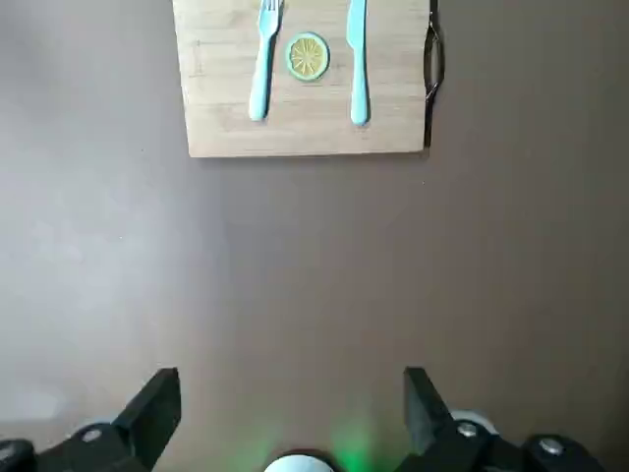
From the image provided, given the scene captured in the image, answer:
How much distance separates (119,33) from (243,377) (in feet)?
1.824

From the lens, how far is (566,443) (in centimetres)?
8.8

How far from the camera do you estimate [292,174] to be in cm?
55.9

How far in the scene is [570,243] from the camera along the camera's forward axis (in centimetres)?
57.4

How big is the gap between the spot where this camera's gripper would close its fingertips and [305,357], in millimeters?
507

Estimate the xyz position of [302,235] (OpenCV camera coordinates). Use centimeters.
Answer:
(-2.1, -0.3, 58.4)

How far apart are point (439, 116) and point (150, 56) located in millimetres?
409

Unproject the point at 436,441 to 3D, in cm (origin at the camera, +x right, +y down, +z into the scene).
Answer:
(3.1, 5.1, 9.6)

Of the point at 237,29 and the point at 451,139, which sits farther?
the point at 451,139

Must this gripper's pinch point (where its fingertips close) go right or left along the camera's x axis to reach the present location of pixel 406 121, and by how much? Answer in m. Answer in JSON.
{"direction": "right", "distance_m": 0.134}

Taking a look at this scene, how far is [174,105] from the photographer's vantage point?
53.7 centimetres

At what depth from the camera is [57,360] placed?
658 millimetres

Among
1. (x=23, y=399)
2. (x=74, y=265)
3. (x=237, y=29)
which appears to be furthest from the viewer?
(x=23, y=399)

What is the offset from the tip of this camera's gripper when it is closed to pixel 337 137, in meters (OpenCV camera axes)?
(0.039, -0.195, 0.378)

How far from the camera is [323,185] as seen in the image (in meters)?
0.562

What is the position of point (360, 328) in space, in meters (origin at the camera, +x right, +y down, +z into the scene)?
(0.073, 0.149, 0.624)

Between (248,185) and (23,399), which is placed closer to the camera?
(248,185)

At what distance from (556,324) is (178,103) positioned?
675 millimetres

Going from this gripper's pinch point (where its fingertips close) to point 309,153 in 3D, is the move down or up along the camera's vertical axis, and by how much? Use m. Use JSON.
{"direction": "up", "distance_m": 0.174}

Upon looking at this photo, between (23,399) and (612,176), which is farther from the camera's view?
(23,399)

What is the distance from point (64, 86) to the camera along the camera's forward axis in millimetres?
535

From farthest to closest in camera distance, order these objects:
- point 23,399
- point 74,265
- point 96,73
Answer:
point 23,399, point 74,265, point 96,73

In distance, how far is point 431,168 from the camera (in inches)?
21.67

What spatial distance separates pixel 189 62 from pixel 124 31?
0.100m

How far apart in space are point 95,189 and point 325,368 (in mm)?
464

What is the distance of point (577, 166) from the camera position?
543 mm

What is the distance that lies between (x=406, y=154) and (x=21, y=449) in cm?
52.5
